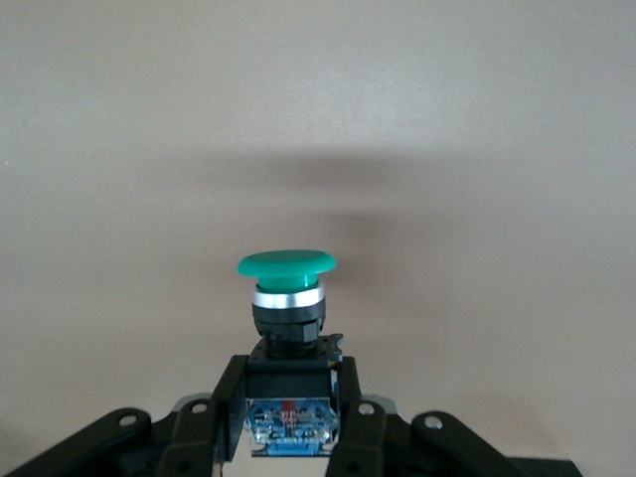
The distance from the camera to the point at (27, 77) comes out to 13.6 inches.
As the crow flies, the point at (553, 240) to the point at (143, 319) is 16.1 inches.
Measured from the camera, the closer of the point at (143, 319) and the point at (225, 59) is the point at (225, 59).
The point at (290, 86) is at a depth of 13.0 inches.
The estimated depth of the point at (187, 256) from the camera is 14.9 inches.
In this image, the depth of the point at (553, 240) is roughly 13.6 inches.
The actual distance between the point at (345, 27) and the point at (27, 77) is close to 11.3 inches.
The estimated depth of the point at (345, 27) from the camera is 12.3 inches.
